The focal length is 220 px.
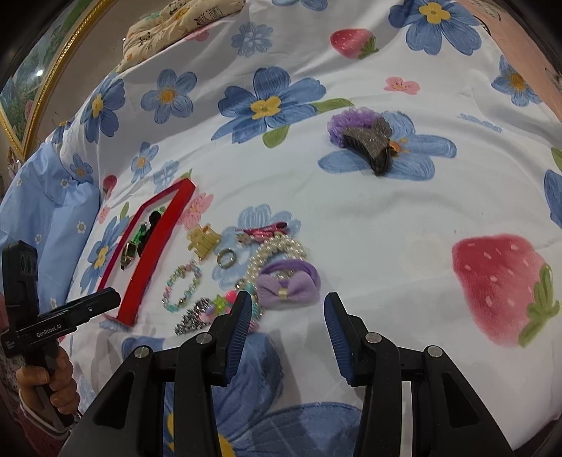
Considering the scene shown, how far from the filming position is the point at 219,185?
1.111 ft

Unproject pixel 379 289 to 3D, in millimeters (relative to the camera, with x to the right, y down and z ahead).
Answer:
(69, 35, 146)

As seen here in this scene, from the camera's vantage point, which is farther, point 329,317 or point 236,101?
point 236,101

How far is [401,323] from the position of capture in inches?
4.79

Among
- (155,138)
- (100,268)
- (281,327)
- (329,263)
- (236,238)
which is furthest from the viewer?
(155,138)

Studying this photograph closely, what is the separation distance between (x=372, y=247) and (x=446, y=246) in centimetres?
6.5

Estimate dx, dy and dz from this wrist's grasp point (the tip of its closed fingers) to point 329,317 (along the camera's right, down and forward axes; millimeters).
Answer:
(22, 3, -23)

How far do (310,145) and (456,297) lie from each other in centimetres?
27.8

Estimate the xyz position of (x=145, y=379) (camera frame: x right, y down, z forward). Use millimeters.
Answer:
(-47, 46, 50)

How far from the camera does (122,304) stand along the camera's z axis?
0.754 ft

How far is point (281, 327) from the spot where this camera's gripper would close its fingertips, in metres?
0.04

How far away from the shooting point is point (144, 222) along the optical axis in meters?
0.43

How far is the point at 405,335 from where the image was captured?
0.12 m

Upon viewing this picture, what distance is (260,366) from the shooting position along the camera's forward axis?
0.426 ft

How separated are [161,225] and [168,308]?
0.496 feet

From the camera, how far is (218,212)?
29.8cm

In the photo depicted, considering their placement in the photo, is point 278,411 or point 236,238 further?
point 236,238

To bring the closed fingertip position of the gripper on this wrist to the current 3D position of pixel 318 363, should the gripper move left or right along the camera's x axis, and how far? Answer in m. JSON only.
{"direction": "right", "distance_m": 0.020}

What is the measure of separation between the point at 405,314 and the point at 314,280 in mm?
75

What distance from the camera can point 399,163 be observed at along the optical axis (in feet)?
0.69

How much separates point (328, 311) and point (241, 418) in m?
0.11

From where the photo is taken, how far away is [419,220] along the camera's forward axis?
0.17 metres

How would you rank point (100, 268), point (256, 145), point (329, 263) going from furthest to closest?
1. point (100, 268)
2. point (256, 145)
3. point (329, 263)

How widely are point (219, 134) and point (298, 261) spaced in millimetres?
436

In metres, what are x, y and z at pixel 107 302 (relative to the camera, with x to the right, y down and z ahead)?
(-0.181, 0.062, 0.158)

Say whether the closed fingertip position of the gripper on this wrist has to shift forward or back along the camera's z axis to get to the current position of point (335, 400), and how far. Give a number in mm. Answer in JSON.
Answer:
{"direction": "back", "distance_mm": 22}

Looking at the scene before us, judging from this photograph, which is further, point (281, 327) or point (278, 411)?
point (281, 327)
